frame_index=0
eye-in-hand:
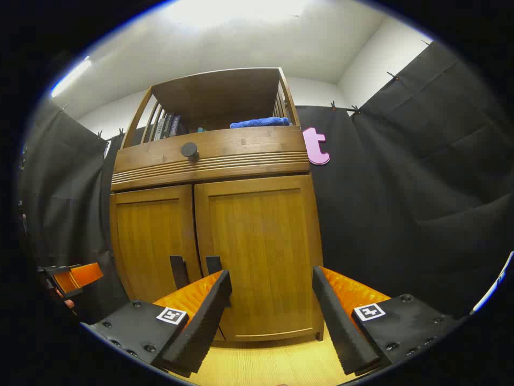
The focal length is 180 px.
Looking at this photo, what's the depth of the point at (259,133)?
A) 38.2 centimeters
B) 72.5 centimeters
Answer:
A
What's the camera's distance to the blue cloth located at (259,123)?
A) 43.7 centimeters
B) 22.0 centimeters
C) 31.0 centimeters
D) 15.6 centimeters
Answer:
A
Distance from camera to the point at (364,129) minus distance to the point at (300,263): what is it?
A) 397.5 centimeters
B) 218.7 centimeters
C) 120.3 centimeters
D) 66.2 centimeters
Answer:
D
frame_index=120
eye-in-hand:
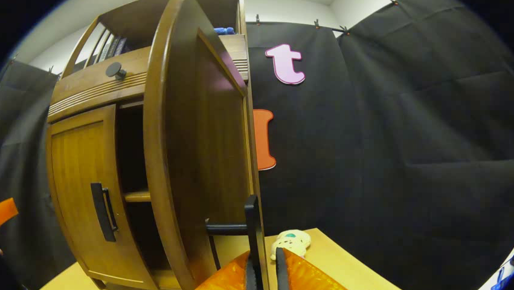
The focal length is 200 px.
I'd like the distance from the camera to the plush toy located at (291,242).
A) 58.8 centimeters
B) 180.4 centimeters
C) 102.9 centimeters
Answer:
A
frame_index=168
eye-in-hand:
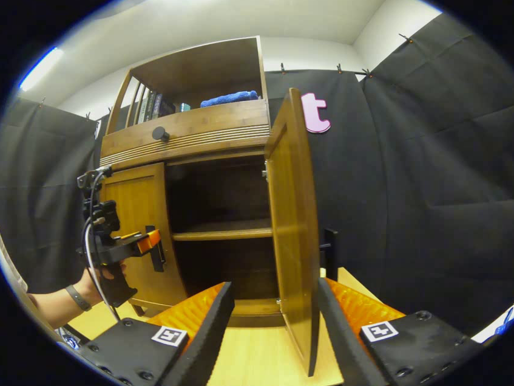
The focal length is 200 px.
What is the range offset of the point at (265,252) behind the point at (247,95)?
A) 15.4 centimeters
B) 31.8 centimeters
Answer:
B
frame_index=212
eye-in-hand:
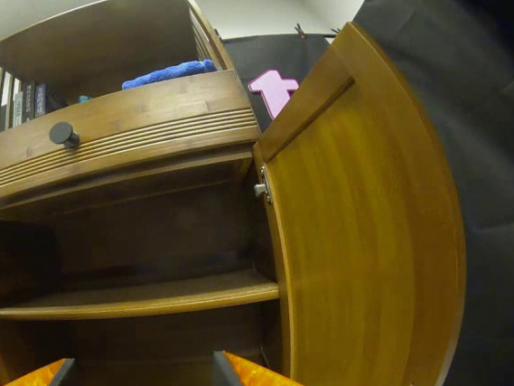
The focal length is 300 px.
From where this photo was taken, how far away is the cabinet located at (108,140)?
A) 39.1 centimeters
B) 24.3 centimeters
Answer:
A
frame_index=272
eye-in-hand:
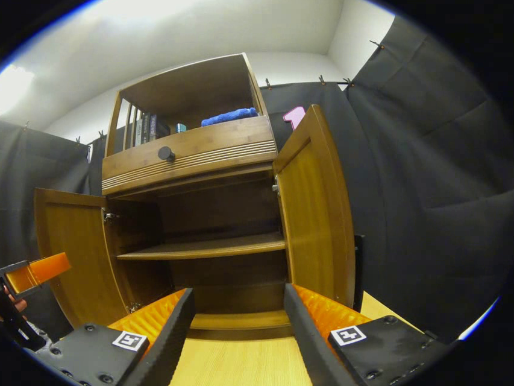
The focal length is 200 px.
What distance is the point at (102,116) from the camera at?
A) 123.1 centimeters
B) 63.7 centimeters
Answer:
A
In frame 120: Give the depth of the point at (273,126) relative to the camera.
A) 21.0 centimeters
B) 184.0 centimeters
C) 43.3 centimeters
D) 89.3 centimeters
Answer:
D
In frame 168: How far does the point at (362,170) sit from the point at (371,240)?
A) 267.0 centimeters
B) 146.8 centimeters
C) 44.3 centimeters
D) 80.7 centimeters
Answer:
C
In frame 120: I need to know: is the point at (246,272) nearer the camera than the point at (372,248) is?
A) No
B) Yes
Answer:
B
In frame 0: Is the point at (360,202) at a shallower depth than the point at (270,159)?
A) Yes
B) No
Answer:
B
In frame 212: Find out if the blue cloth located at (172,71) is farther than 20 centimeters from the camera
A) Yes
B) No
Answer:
A
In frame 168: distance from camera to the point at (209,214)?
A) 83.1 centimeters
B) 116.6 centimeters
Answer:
A
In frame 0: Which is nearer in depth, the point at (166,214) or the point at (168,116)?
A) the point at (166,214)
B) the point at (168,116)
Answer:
A
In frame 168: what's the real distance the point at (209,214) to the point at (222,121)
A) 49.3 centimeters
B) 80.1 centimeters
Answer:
A
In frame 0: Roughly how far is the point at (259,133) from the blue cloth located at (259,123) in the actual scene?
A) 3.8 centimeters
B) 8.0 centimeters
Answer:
B
